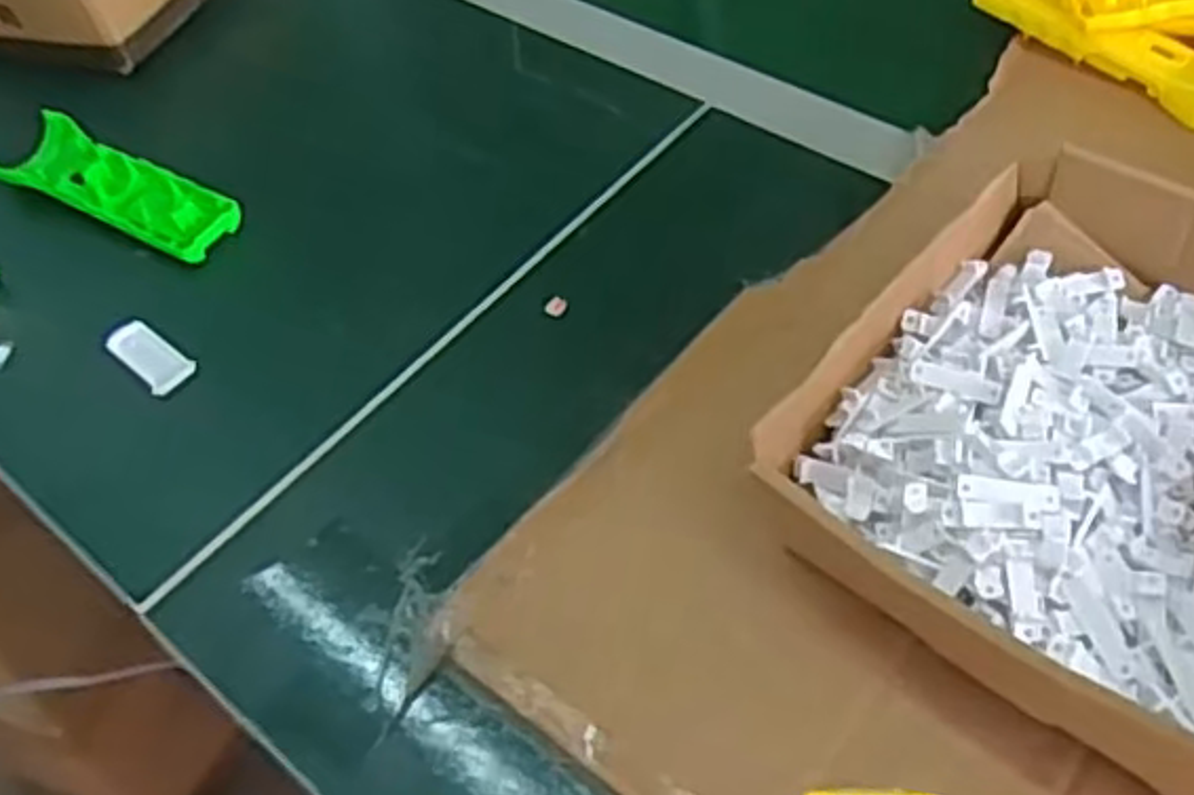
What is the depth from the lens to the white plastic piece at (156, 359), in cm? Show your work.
Edges: (120, 325), (181, 385)
Physical size across the view ~ 4.3 cm
Apparent size = sqrt((181 - 120)**2 + (385 - 325)**2) = 86 px
Focal length ~ 1170 px
Depth = focal length * physical size / apparent size = 1170 * 4.3 / 86 = 58.5 cm
